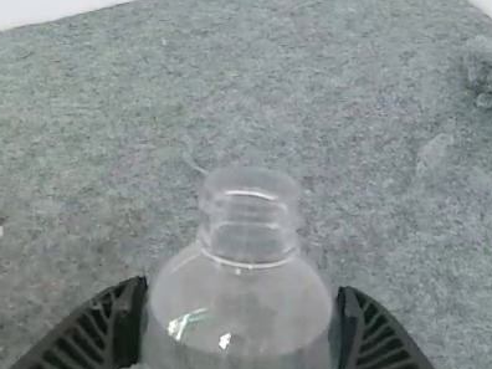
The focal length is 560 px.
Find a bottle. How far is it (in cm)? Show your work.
Pixel: (239, 348)
Opposite edges: (142, 330), (337, 332)
Size in the image = √((337 - 142)² + (332 - 330)²) = 195 px
Physical size ≈ 4.3 cm
Distance from the camera = focal length × physical size / size in the image = 560 × 4.3 / 195 = 12.3 cm
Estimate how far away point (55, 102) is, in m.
0.43
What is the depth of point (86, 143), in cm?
40.0
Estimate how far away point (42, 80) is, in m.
0.45
